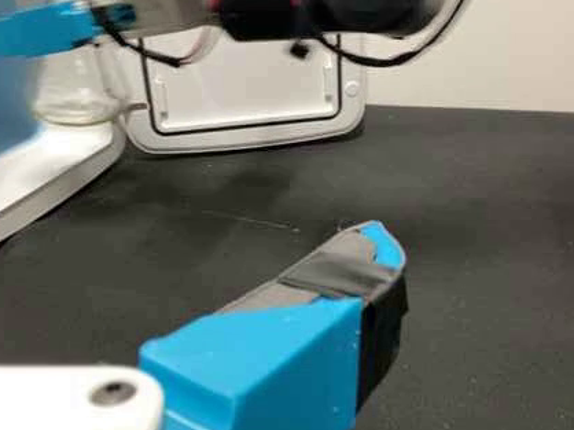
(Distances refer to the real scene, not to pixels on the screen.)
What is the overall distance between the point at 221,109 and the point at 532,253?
0.371 m

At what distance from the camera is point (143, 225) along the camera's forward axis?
1.760 feet

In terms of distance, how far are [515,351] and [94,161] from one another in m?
0.445

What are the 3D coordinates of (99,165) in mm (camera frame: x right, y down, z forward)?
(-195, -52, 639)

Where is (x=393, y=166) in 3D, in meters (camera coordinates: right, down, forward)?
(0.110, -0.050, 0.629)

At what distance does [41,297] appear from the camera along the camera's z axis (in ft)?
1.452

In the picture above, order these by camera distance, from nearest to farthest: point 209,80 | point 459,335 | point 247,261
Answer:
point 459,335
point 247,261
point 209,80

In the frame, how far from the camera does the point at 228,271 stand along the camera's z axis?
1.511 feet

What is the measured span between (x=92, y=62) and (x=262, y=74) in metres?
0.181

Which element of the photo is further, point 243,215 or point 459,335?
point 243,215

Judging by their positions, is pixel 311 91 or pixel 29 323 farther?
pixel 311 91

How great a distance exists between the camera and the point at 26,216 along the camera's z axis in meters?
0.538

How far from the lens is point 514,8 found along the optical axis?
734mm

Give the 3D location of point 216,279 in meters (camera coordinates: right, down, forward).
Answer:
(-0.052, 0.047, 0.452)

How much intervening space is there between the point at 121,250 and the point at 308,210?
0.163 meters

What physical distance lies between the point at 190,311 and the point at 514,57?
550 mm

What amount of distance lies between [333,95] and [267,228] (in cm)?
23.8

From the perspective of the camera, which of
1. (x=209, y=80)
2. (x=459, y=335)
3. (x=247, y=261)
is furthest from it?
(x=209, y=80)

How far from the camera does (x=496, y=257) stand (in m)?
0.460

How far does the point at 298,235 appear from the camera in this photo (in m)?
0.505

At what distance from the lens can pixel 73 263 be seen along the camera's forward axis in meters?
0.484

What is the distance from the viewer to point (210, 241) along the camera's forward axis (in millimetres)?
505

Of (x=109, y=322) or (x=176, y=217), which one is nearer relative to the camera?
(x=109, y=322)
